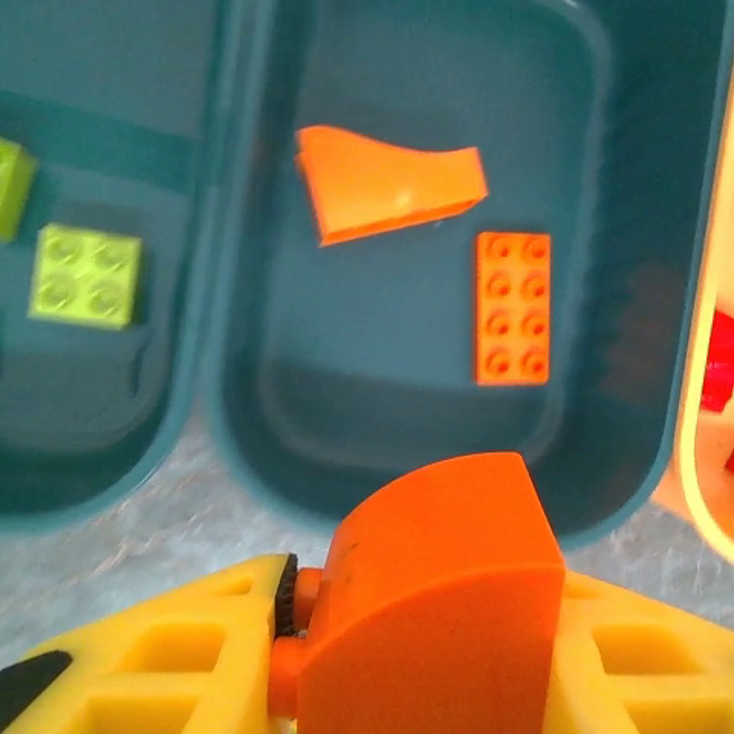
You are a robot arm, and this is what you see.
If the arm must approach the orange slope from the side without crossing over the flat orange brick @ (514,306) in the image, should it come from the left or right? Left.
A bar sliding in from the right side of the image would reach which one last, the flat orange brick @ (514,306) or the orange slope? The orange slope.
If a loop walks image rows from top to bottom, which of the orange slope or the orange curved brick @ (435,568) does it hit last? The orange curved brick.
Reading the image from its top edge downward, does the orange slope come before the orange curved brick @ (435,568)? Yes.
